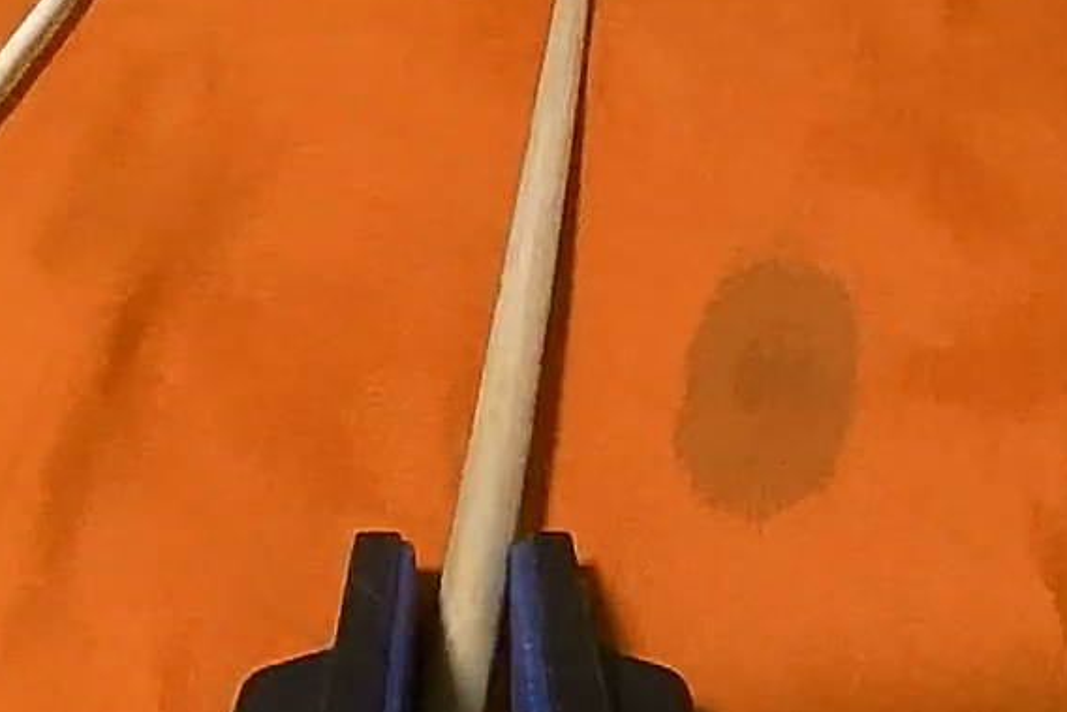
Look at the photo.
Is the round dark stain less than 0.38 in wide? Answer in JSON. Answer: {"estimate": false}
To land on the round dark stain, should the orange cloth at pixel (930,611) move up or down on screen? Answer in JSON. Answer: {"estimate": "up"}
